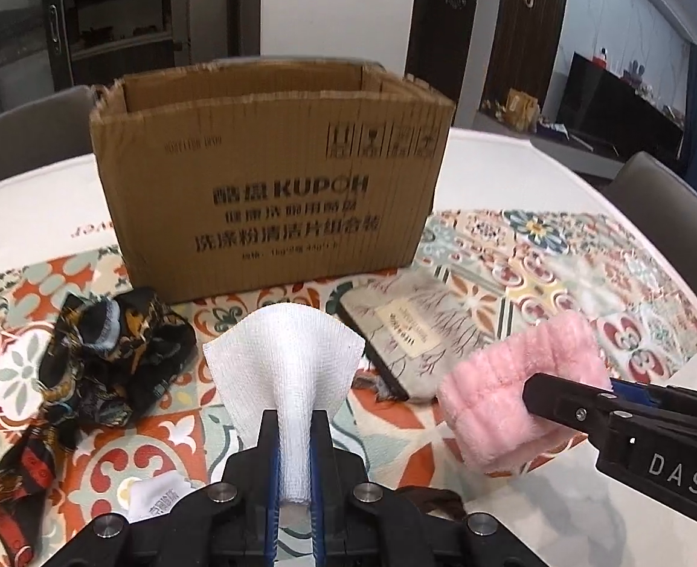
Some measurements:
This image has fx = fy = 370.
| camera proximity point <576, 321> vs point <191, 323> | point <576, 321> |
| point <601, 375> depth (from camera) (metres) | 0.142 |
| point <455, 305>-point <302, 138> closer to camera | point <302, 138> |
